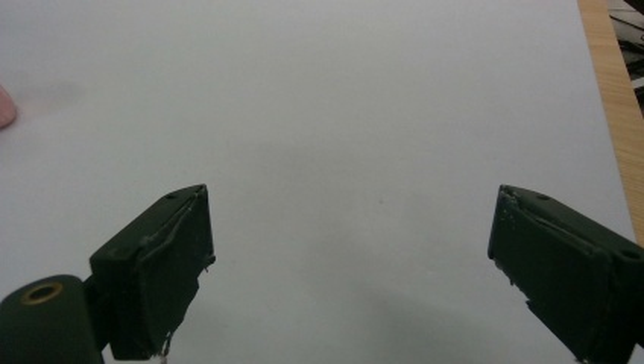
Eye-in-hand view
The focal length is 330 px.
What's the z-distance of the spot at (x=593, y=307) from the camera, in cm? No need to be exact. 6 centimeters
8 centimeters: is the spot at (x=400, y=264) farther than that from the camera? yes
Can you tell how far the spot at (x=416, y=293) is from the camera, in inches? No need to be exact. 6 inches
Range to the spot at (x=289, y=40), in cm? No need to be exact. 25 centimeters
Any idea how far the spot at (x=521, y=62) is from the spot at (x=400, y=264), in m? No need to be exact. 0.19 meters
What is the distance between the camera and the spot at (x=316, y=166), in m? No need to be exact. 0.18 meters
